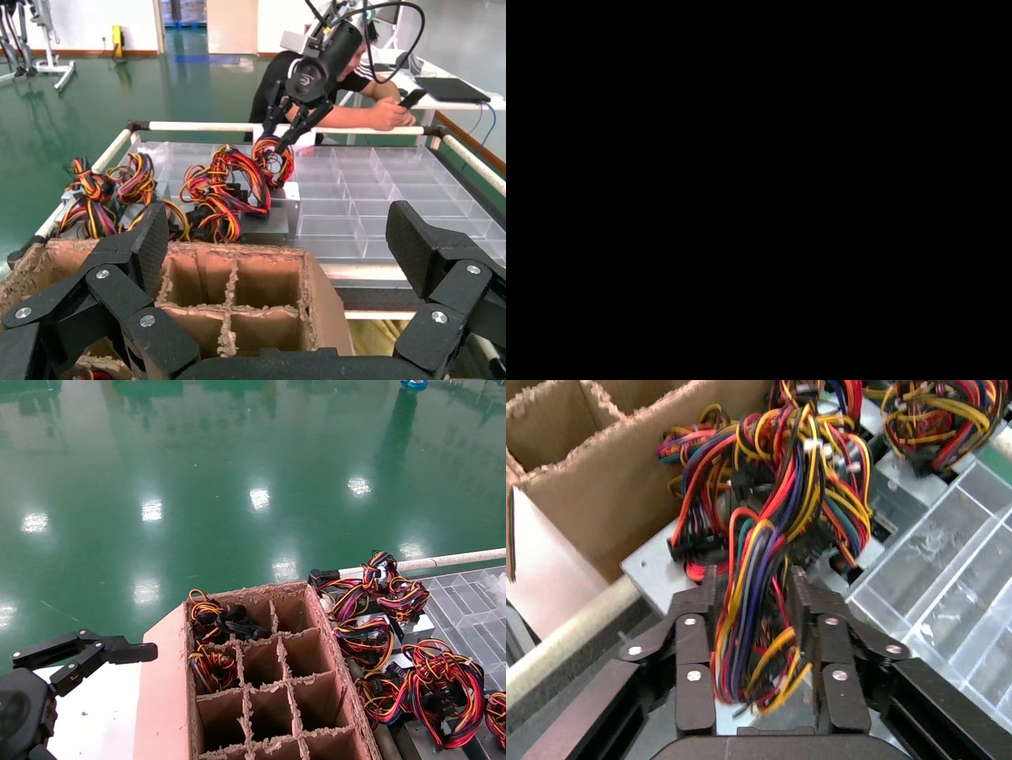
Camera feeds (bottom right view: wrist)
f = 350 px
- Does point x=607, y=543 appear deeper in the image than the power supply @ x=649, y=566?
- yes
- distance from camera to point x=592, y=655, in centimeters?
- about 35.4 centimeters
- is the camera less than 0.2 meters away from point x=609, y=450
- no
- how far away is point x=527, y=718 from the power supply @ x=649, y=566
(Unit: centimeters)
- about 23.2 centimeters
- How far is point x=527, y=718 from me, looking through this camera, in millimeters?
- about 333 millimeters
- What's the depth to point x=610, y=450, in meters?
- about 0.272 meters
